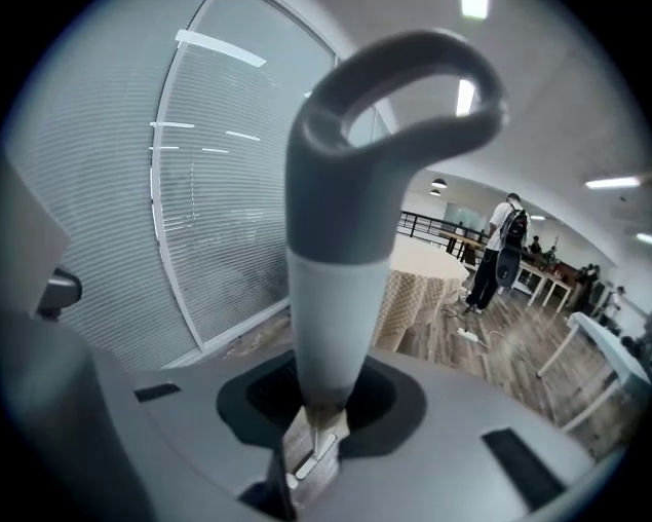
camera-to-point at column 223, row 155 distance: 596 mm
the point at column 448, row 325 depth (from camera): 1304 mm
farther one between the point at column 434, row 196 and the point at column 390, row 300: the point at column 434, row 196
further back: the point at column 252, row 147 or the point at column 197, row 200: the point at column 252, row 147
